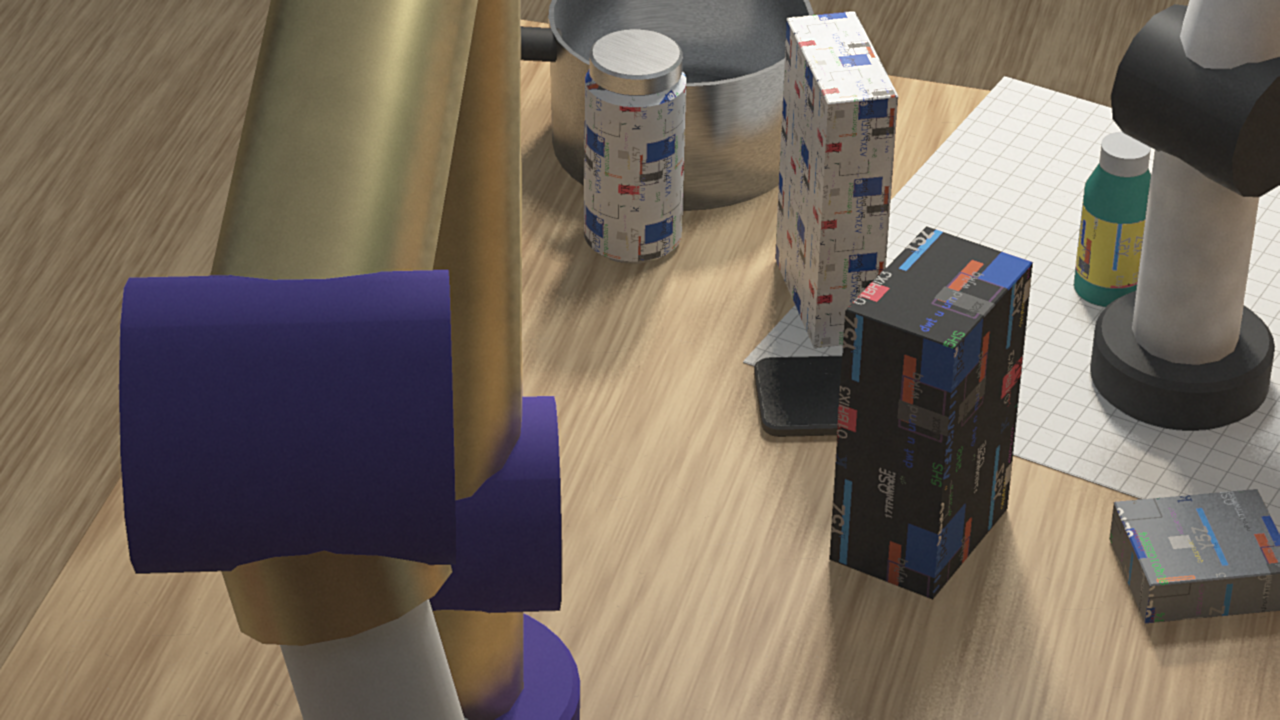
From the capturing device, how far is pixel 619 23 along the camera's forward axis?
7.475 ft

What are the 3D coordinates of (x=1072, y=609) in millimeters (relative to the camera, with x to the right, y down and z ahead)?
(237, 136, 1877)

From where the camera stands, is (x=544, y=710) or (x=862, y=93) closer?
(x=544, y=710)

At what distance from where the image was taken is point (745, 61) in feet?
7.516

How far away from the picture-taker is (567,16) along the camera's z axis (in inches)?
87.98

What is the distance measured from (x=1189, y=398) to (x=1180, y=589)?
0.554 feet

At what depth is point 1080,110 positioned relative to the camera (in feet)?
7.503

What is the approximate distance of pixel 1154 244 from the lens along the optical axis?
197.1 cm

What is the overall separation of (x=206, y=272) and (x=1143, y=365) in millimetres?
1811

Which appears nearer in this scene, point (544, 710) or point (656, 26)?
point (544, 710)

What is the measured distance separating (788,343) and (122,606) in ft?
1.467

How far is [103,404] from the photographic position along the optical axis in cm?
345.3

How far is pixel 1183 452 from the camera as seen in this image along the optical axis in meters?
1.989

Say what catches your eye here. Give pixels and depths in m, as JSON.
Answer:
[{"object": "bottle", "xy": [1113, 221], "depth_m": 2.067}, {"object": "box", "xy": [928, 410], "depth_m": 1.810}]

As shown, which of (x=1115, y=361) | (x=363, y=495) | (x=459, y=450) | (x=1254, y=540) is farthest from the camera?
(x=1115, y=361)

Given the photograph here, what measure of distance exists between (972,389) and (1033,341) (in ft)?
0.853

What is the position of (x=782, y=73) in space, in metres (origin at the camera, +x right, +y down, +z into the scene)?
(0.089, -0.180, 2.154)

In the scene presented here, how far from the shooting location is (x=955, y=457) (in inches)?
72.26
